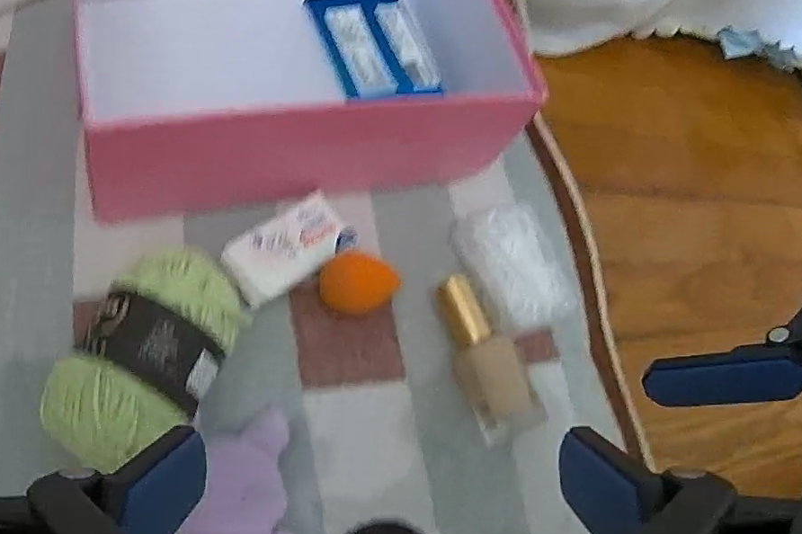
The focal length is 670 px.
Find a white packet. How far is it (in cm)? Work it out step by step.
Pixel: (289, 248)
Endpoints: (270, 218), (308, 278)
Size in pixels = sqrt((308 - 270)**2 + (278 - 218)**2) = 71 px
Real size ~ 4.5 cm
Distance from the camera = focal length * real size / size in pixels = 670 * 4.5 / 71 = 42.5 cm
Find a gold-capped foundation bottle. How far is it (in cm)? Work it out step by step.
Pixel: (490, 368)
Endpoints: (447, 279), (516, 428)
Size in pixels = sqrt((516 - 447)**2 + (428 - 279)**2) = 164 px
Real size ~ 10.5 cm
Distance from the camera = focal length * real size / size in pixels = 670 * 10.5 / 164 = 42.9 cm
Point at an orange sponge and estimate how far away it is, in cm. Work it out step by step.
Pixel: (356, 283)
Endpoints: (325, 264), (386, 305)
Size in pixels = sqrt((386 - 325)**2 + (305 - 264)**2) = 73 px
Real size ~ 4.6 cm
Distance from the camera = focal length * real size / size in pixels = 670 * 4.6 / 73 = 42.2 cm
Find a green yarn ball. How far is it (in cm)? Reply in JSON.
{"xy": [140, 344], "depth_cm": 30.2}
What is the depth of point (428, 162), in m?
0.445
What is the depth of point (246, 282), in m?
0.392
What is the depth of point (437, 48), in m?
0.515
